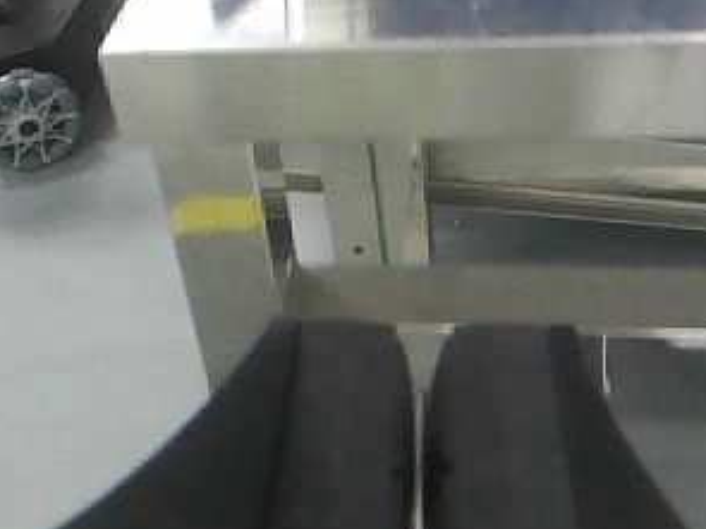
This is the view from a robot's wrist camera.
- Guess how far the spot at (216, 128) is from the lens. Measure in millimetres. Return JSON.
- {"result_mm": 393}
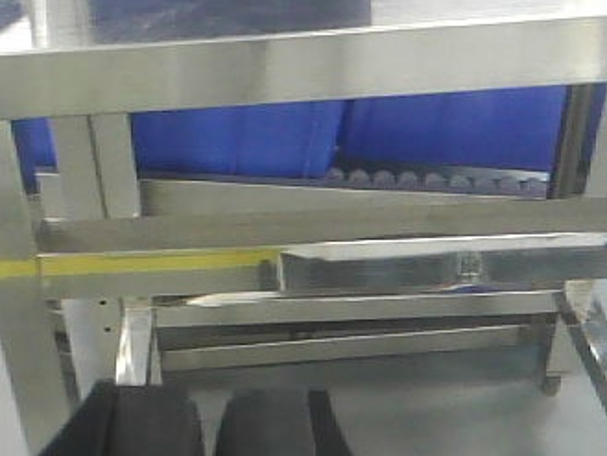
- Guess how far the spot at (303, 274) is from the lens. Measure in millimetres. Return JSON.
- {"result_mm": 590}
